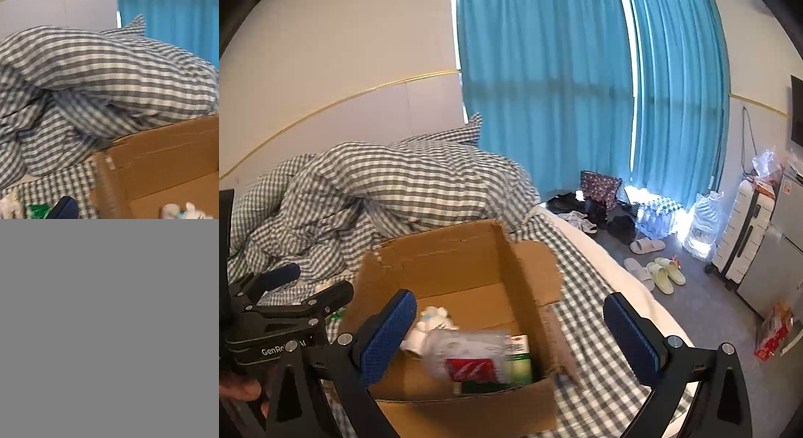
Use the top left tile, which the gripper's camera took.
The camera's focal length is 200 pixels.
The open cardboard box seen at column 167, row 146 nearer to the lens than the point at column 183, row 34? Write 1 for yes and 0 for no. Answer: 1
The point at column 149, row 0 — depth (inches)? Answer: 51.3 in from the camera.
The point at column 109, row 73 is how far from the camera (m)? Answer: Estimated at 0.321 m.
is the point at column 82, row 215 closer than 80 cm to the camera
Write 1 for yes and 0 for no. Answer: 1
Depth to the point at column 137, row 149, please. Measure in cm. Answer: Depth: 31.6 cm.
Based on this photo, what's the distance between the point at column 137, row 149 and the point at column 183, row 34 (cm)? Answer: About 147.7 cm.
